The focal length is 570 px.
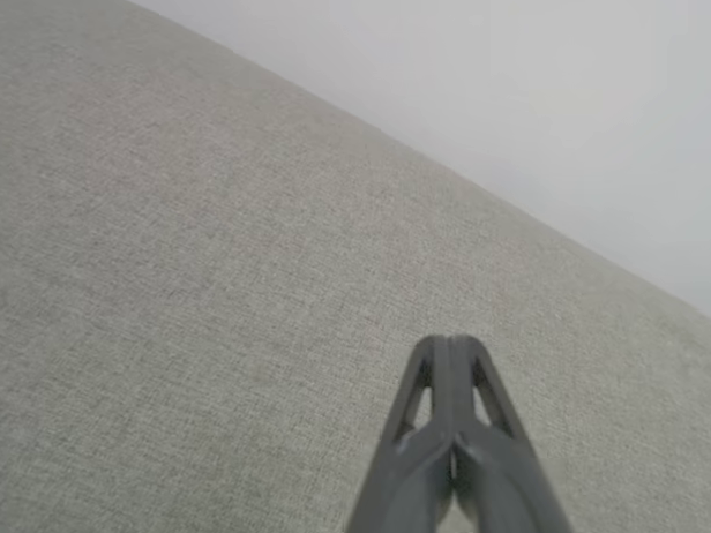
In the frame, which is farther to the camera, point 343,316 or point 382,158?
point 382,158

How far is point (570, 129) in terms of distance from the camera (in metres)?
0.603

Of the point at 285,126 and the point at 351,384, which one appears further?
the point at 285,126

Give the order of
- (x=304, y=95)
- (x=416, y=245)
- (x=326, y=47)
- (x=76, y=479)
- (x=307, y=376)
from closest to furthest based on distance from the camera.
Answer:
(x=76, y=479), (x=307, y=376), (x=416, y=245), (x=304, y=95), (x=326, y=47)

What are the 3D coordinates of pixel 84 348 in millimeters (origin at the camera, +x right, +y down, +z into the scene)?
(-92, 28, 214)

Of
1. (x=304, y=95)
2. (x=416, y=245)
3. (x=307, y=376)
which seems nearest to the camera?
(x=307, y=376)

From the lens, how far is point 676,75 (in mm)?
550

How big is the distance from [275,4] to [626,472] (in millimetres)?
542

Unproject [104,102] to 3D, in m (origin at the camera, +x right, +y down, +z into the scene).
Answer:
(-0.134, -0.090, 0.334)

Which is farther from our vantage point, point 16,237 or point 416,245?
point 416,245

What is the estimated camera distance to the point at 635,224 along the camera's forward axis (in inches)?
25.44

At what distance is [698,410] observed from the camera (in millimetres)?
324

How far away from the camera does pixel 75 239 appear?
249 millimetres

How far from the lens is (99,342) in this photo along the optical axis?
218 mm

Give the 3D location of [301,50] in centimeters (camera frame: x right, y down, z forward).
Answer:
(-5.5, -22.8, 61.7)

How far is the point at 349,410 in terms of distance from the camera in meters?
0.232

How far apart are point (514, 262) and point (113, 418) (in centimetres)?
25.8

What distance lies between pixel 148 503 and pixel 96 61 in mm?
281

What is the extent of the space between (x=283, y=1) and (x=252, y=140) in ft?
0.994

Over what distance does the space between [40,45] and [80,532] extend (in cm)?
29.2

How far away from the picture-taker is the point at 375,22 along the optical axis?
1.928 ft

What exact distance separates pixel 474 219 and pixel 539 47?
274mm

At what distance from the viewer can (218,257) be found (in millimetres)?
269
